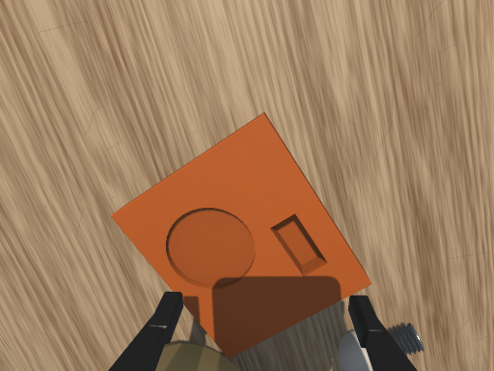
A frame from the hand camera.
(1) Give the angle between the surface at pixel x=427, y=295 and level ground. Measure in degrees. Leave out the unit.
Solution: 0
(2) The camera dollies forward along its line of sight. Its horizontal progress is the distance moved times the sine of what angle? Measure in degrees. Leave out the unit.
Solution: 16
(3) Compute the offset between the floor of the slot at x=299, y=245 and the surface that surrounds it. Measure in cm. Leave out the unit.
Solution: 1
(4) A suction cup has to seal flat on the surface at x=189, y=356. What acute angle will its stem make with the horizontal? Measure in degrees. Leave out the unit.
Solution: 0
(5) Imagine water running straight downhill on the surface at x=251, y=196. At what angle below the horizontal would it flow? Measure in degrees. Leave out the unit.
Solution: 0
